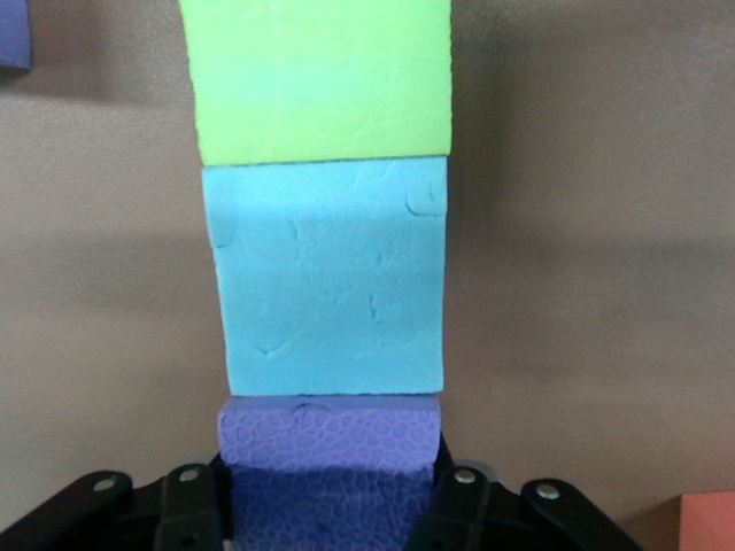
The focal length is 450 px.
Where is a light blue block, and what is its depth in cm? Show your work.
Position in the image: (327, 247)
Endpoints: (324, 163), (327, 393)
Span in pixels = sqrt((327 - 324)**2 + (393 - 163)**2) = 230 px
Real span ~ 5.5 cm
Depth = focal length * real span / span in pixels = 450 * 5.5 / 230 = 10.8 cm
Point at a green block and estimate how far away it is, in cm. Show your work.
Position in the image: (302, 80)
Endpoints: (193, 83), (451, 78)
Span in pixels = sqrt((451 - 193)**2 + (83 - 78)**2) = 258 px
Real span ~ 5.4 cm
Depth = focal length * real span / span in pixels = 450 * 5.4 / 258 = 9.4 cm
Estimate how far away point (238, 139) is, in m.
0.096
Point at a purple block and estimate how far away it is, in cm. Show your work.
Position in the image: (333, 471)
Endpoints: (232, 472), (432, 472)
Span in pixels = 432 - 232 = 200 px
Real span ~ 5.0 cm
Depth = focal length * real span / span in pixels = 450 * 5.0 / 200 = 11.2 cm
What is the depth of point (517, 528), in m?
0.103
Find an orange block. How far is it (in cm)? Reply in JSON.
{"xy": [708, 513], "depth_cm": 18.3}
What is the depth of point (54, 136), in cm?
16.0
